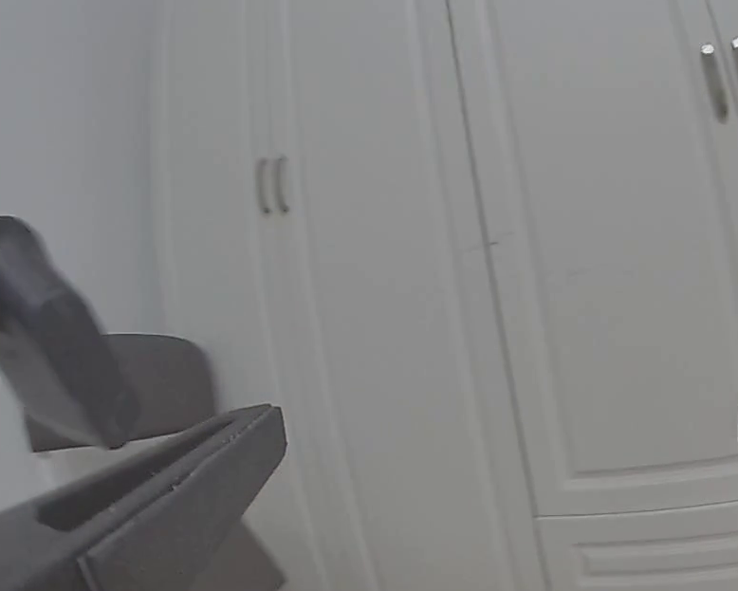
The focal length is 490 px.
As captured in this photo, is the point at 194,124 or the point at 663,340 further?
the point at 194,124

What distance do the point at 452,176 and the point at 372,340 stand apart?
306 mm

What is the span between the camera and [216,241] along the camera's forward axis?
1.031 m

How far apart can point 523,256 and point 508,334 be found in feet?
0.390

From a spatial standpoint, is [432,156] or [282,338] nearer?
[432,156]

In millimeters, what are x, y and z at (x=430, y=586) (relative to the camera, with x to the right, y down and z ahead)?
(86, 540, 880)

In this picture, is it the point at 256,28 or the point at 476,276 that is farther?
the point at 256,28

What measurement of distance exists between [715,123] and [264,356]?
2.886 feet

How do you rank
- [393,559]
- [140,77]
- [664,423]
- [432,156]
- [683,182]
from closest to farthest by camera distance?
[683,182]
[664,423]
[432,156]
[393,559]
[140,77]

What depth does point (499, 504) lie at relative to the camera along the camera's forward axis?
0.775 meters

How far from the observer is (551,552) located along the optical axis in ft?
2.420

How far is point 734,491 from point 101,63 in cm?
164.6

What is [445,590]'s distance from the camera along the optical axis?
86.4 cm

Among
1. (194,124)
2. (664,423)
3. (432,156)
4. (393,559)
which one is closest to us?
(664,423)

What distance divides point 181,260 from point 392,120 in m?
0.598

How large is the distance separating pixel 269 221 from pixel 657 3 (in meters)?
0.765

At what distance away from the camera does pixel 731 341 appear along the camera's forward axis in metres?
0.550

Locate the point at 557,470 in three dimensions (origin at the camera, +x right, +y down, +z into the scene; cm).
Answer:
(26.9, 27.5, 71.3)

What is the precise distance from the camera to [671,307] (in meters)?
0.587

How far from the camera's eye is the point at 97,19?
1.171 meters

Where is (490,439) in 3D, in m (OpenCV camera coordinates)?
(0.181, 0.230, 0.763)

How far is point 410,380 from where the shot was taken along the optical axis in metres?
0.824

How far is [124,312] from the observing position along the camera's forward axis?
49.98 inches
